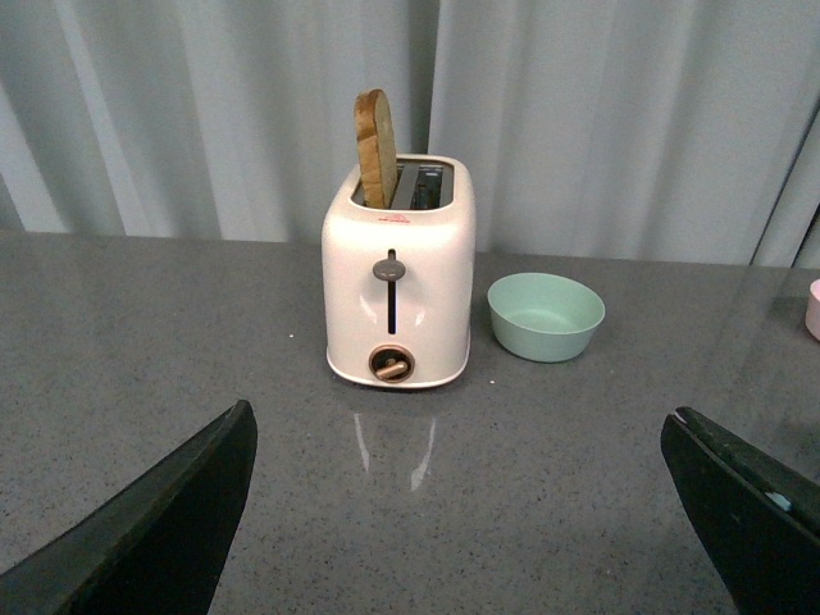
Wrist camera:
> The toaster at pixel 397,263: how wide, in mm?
122
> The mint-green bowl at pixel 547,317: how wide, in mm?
113
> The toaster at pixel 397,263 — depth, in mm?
384
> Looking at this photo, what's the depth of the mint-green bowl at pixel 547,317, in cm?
58.3
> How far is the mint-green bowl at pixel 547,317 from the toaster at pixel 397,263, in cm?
26.3
